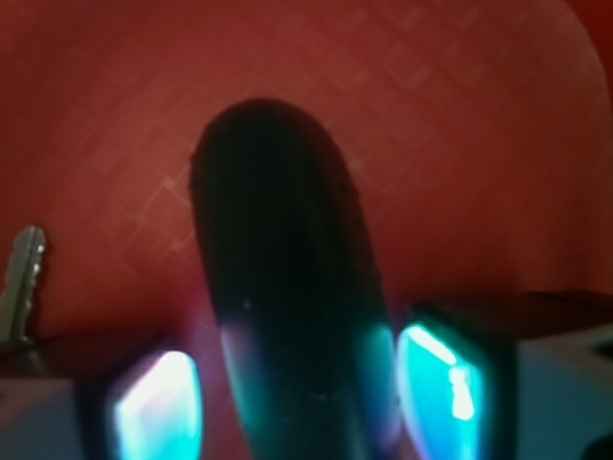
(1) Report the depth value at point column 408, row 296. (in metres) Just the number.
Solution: 0.081
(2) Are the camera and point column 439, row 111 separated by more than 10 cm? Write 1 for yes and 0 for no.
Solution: 0
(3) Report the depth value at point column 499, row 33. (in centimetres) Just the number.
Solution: 7.8
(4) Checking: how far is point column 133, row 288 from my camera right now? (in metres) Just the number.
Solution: 0.076
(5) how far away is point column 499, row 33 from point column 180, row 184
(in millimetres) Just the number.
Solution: 85
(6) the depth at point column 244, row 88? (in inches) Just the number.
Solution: 3.0
